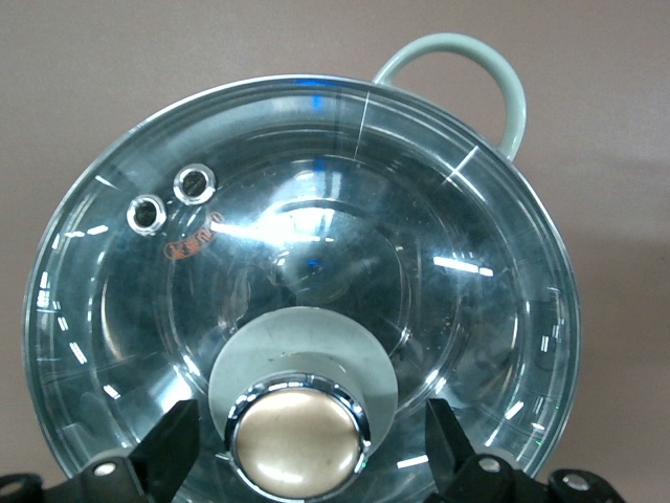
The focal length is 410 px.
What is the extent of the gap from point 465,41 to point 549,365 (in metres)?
0.144

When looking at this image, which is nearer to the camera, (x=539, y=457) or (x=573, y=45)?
(x=539, y=457)

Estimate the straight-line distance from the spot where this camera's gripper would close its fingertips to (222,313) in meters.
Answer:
0.062

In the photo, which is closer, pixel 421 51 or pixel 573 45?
pixel 421 51

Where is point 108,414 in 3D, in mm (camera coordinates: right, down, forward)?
(-103, 71, 181)

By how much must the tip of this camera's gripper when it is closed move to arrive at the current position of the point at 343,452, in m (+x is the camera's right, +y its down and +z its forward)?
(0.012, -0.001, -0.039)

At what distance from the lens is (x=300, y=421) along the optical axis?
0.124 meters

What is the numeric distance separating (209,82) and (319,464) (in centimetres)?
25.8

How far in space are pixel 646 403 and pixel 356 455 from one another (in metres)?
0.340

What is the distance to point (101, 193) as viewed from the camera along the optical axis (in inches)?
6.14

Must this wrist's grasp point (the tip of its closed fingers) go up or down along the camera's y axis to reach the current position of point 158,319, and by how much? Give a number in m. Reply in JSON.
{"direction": "up", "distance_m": 0.033}

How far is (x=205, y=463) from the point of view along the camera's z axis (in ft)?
0.596

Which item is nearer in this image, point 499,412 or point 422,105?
point 422,105

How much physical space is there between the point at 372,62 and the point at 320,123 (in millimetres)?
152

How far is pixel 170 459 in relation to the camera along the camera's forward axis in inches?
4.95

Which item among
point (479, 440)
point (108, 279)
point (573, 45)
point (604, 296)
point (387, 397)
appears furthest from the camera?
point (604, 296)

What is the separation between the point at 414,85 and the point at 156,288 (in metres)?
0.220

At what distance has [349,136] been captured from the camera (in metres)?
0.166

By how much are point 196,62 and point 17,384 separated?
0.932ft

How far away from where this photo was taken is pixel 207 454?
0.181 m

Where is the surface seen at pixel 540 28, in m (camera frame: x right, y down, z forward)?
(0.143, -0.161, 0.285)

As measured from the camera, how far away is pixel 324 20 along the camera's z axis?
0.914ft

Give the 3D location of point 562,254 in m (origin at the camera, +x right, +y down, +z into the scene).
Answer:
(0.094, -0.001, 0.170)

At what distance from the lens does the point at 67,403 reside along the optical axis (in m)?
0.172

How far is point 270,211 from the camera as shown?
0.181 m

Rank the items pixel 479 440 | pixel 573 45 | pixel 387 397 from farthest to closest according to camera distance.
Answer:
pixel 573 45
pixel 479 440
pixel 387 397

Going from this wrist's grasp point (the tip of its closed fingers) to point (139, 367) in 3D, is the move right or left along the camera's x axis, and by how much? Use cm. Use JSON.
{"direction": "left", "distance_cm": 8.1}
